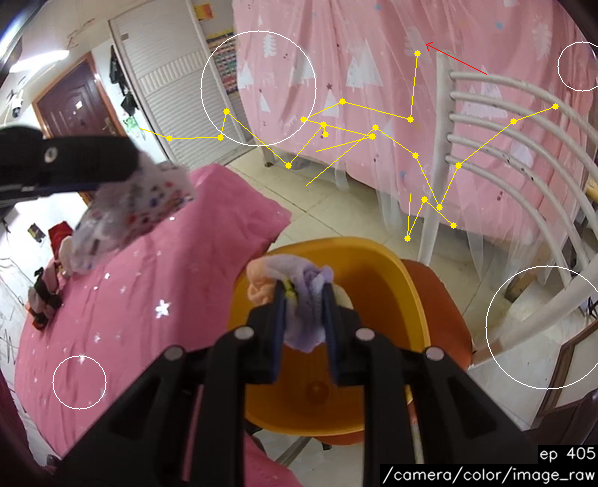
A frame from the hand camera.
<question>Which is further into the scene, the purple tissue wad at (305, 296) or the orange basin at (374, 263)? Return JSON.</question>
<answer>{"result": "orange basin"}</answer>
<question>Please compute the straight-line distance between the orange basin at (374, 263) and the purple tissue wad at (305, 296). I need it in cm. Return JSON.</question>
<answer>{"result_cm": 18.8}</answer>
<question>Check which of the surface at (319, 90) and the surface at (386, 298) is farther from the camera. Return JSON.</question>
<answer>{"result": "surface at (319, 90)"}</answer>
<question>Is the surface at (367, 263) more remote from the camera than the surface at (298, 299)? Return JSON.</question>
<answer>{"result": true}</answer>
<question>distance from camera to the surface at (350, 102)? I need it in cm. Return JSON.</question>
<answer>{"result_cm": 89.7}</answer>
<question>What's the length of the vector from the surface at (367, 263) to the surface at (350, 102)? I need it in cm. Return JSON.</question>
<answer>{"result_cm": 89.0}</answer>
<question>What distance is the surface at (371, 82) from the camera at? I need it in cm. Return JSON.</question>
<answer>{"result_cm": 74.9}</answer>
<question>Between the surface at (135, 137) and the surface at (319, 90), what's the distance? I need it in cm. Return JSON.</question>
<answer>{"result_cm": 217.0}</answer>
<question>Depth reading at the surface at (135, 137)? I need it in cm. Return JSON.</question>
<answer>{"result_cm": 188.1}</answer>
